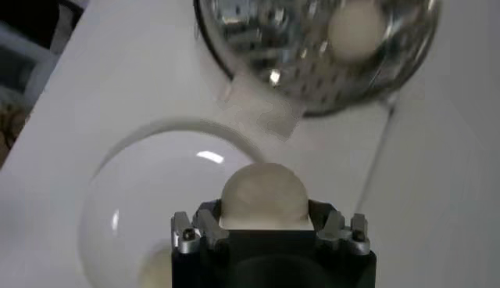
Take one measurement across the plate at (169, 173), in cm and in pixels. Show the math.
Physical size ≈ 27.9 cm
Opposite edges: (83, 265), (206, 134)
Size in the image = √((206 − 83)² + (265 − 134)²) = 180 px
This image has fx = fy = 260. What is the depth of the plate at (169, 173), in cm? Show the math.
Depth = focal length × physical size ÷ size in the image = 260 × 27.9 ÷ 180 = 40.3 cm
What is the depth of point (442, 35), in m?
0.57
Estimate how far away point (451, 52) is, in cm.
57.8
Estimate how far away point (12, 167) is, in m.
0.38
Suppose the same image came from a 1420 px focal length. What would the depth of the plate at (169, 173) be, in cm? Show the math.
Depth = focal length × physical size ÷ size in the image = 1420 × 27.9 ÷ 180 = 220.1 cm
